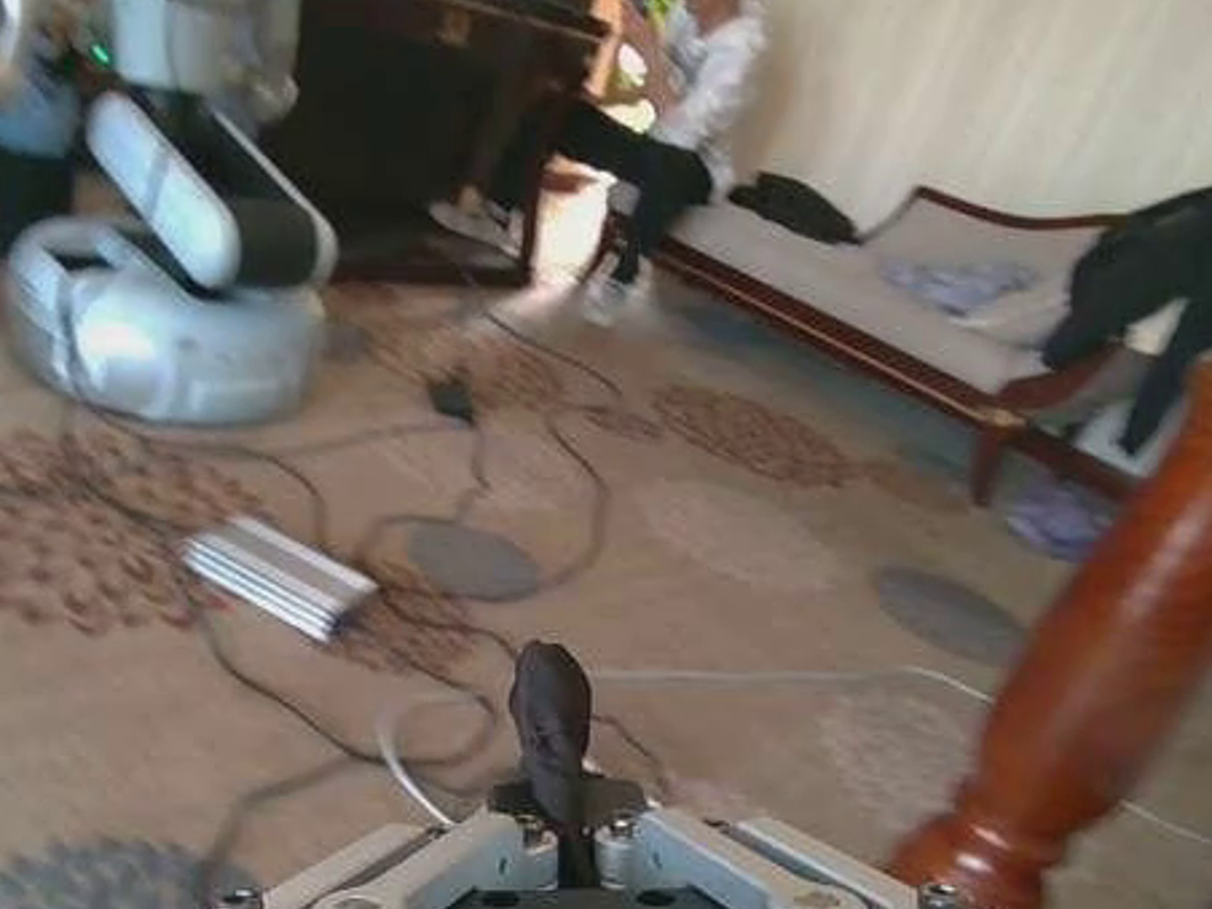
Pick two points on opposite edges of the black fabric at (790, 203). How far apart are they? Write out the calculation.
Real size ≈ 44.6 cm
Endpoints: (748, 182), (858, 237)
Apparent size = √((858 − 748)² + (237 − 182)²) = 123 px
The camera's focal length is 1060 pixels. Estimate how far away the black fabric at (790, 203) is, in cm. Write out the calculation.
Distance from the camera = focal length × real size / apparent size = 1060 × 44.6 / 123 = 384.4 cm
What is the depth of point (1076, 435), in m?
3.251
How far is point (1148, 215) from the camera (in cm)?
256.3
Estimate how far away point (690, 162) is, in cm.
319.5
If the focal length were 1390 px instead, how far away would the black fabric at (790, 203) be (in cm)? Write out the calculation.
Distance from the camera = focal length × real size / apparent size = 1390 × 44.6 / 123 = 504.0 cm
